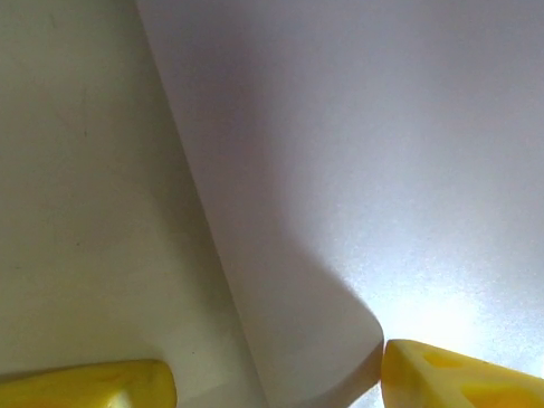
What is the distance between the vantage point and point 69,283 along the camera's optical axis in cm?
7.0

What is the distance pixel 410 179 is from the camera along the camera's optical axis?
8.7 cm

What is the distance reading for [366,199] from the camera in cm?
8.5

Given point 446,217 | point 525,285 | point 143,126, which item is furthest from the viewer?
point 525,285

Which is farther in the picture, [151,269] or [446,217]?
[446,217]

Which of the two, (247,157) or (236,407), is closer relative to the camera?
(247,157)

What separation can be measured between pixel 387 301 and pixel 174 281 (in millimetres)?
49

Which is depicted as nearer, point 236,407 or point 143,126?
point 143,126

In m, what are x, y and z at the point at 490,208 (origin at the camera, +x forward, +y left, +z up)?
(0.101, -0.049, -0.001)

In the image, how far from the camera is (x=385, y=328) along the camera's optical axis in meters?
0.10

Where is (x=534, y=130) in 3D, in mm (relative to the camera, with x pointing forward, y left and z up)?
(95, -56, 16)

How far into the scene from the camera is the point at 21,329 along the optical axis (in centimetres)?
7.1

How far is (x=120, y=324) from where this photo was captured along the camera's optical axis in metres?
0.08

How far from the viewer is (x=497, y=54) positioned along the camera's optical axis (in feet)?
0.27

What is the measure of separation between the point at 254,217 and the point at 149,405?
40mm

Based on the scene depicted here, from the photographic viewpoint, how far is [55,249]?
0.220 ft

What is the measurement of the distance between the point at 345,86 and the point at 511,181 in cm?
5.1

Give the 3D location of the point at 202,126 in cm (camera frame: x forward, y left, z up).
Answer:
(6.6, 1.1, 1.2)

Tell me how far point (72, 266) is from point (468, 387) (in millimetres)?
67

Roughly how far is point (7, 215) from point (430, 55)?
7.2 centimetres

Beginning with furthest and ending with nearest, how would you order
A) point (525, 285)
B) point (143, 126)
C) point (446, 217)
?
point (525, 285) → point (446, 217) → point (143, 126)

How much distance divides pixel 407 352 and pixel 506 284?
49mm

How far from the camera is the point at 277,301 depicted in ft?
0.29
